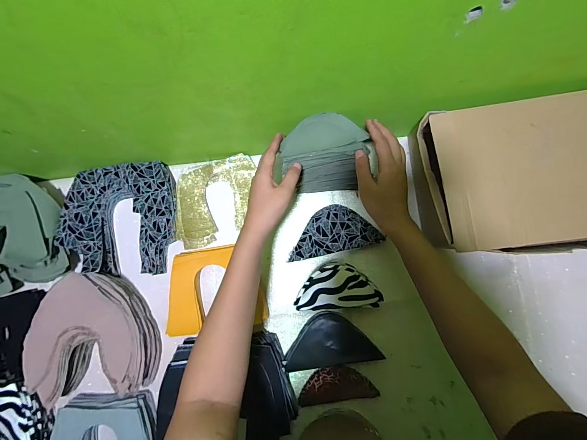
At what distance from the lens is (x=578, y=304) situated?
0.450 m

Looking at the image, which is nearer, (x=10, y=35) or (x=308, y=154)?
(x=10, y=35)

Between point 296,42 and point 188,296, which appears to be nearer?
point 296,42

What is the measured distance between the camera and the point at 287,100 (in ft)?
1.247

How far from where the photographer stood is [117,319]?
474mm

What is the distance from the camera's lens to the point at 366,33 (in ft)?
0.914

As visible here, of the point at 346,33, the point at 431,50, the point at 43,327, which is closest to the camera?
the point at 346,33

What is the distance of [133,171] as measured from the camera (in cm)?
52.2

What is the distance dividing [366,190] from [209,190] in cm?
28.5

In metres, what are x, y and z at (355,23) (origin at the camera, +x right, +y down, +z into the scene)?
(0.056, -0.177, 0.265)

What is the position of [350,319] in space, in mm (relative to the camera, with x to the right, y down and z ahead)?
(92, 160, 484)

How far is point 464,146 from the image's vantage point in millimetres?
383

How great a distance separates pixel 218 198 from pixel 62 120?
0.233 metres

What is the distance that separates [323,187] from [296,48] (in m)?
0.237

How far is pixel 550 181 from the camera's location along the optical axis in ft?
1.236

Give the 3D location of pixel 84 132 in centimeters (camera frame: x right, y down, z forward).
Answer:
(-27.9, -11.8, 41.3)

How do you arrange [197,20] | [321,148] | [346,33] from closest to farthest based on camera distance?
1. [197,20]
2. [346,33]
3. [321,148]

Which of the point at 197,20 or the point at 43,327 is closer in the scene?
the point at 197,20

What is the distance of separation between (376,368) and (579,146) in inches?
16.48

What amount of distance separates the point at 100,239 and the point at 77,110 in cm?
23.6

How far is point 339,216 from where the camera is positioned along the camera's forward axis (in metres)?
0.494

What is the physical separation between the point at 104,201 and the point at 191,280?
8.21 inches

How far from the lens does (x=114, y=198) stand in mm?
539
